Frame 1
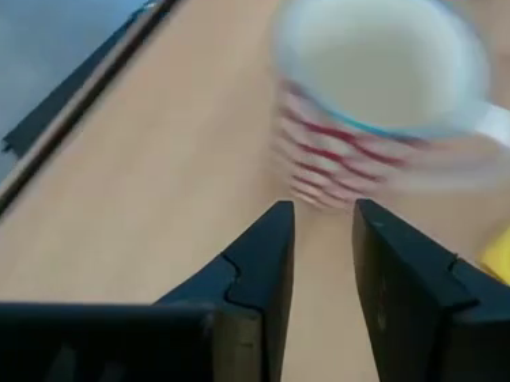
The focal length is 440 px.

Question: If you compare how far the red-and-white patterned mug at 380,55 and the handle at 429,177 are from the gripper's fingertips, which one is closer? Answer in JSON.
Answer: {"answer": "red-and-white patterned mug"}

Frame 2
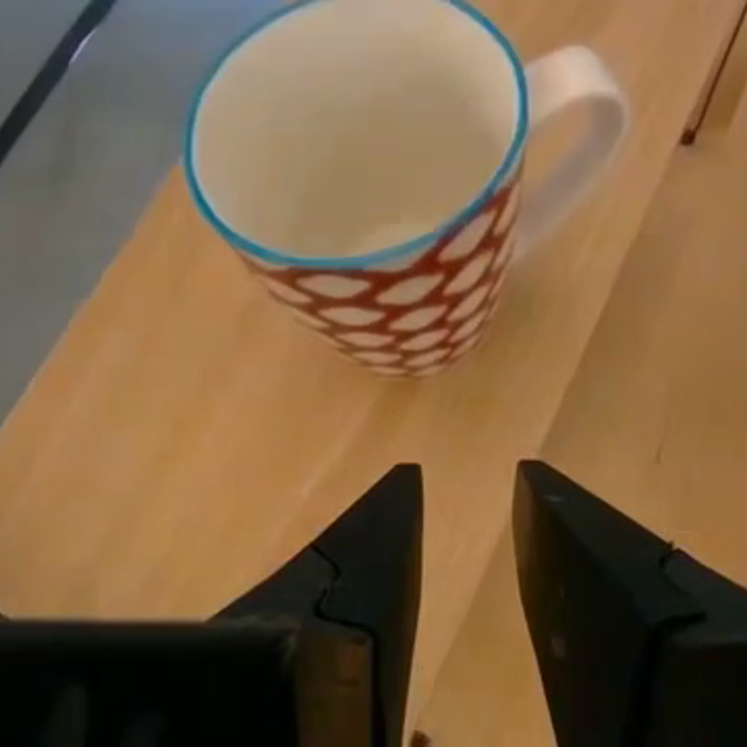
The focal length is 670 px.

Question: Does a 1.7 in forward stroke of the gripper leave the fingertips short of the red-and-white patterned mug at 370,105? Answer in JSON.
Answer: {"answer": true}

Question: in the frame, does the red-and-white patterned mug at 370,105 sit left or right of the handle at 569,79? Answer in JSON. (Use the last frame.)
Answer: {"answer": "left"}

